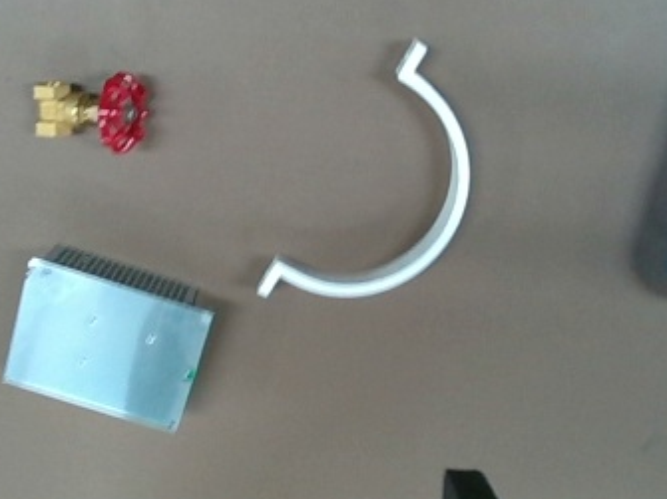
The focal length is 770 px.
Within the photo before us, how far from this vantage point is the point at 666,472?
2.030 feet

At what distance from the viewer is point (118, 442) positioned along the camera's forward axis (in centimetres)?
59.6

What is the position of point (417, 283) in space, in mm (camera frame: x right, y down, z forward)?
(58, 24, 560)

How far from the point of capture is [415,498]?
0.620m

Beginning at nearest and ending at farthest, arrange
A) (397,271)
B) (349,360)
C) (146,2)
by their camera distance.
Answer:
1. (146,2)
2. (397,271)
3. (349,360)

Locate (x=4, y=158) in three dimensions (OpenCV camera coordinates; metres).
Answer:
(-0.230, -0.064, 0.519)

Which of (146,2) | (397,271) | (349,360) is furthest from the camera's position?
(349,360)

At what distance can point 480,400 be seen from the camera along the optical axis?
0.593 metres

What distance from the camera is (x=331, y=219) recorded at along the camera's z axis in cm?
54.2

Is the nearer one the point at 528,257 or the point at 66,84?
the point at 66,84

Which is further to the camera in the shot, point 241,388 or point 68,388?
point 241,388

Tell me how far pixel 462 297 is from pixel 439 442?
12.0cm

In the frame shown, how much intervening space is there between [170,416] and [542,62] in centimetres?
35.1

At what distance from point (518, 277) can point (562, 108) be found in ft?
0.399

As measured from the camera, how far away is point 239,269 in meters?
0.552

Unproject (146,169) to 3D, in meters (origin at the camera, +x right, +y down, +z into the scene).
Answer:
(-0.130, -0.055, 0.525)

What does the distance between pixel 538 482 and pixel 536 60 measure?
0.322 m

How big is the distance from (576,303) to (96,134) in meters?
0.359

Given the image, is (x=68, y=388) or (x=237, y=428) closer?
(x=68, y=388)

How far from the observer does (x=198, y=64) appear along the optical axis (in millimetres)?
504

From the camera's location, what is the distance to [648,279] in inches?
22.30

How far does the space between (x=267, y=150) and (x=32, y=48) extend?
172mm

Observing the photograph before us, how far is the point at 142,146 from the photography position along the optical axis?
520mm
